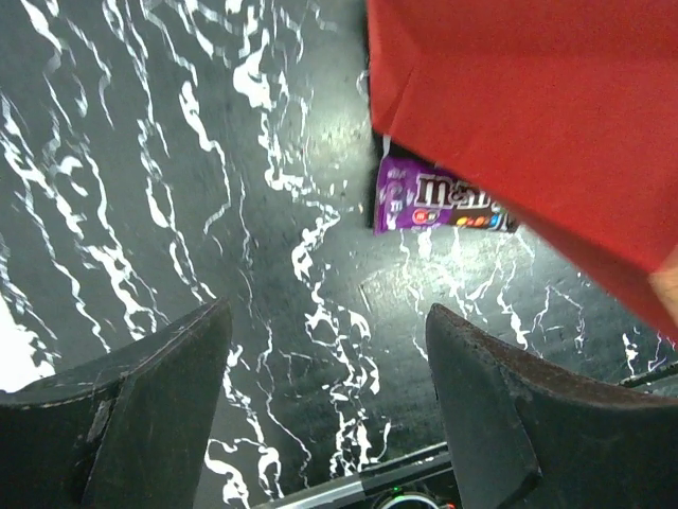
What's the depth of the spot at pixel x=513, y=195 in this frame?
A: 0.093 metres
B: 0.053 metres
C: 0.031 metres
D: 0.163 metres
D: 0.163 metres
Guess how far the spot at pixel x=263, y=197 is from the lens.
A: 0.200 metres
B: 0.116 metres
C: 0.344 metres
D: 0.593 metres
C: 0.344 metres
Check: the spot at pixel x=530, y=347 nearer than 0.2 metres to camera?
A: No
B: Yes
A: No
